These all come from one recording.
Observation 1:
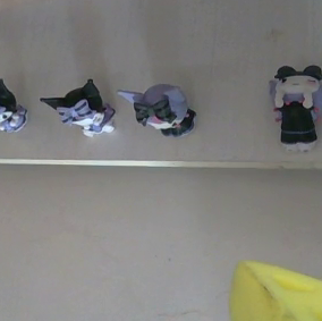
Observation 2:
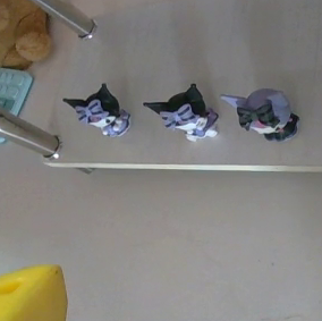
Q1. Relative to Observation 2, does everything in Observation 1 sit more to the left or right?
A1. Left.

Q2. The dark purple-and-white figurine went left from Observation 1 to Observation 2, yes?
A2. No.

